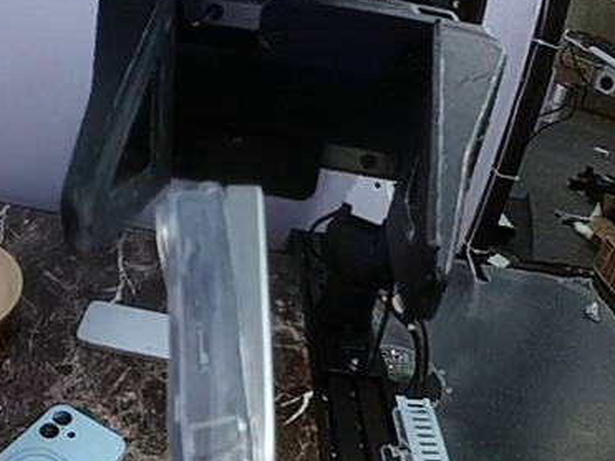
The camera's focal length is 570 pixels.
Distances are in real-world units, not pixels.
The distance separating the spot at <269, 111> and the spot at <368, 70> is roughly 4 centimetres.
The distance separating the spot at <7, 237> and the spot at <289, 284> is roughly 36 centimetres.
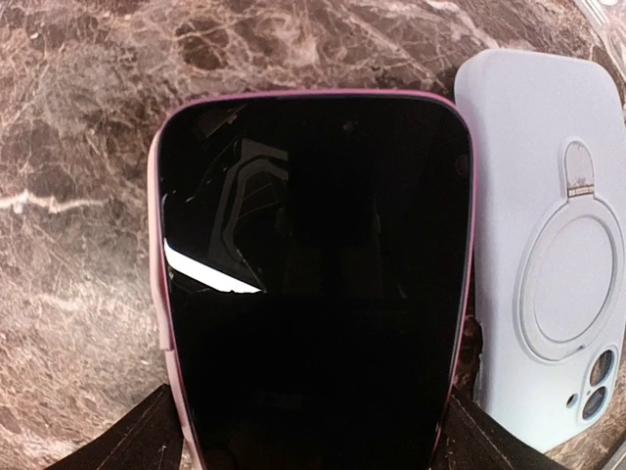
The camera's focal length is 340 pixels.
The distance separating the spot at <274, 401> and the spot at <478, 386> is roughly 7 centimetres.
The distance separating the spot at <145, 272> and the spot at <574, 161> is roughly 14 centimetres.
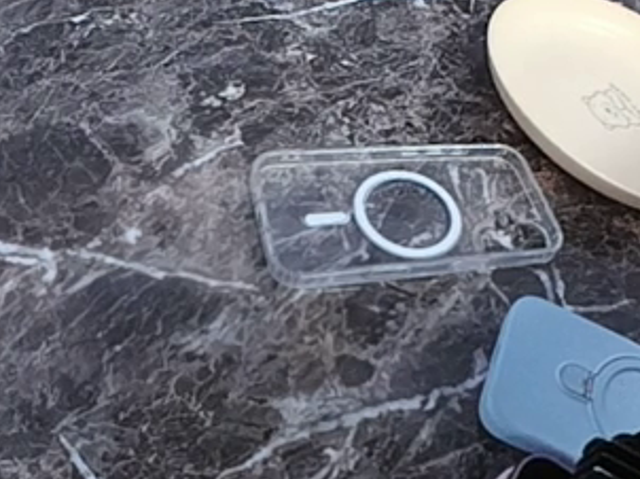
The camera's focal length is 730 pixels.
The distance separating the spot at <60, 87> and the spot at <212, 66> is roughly 9 centimetres.
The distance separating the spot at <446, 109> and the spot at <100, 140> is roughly 20 centimetres.
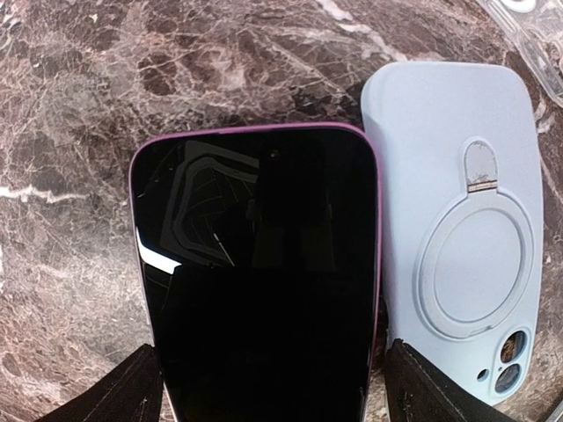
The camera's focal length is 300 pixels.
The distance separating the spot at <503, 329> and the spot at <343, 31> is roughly 13 centimetres.
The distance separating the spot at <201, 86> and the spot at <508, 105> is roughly 12 centimetres.
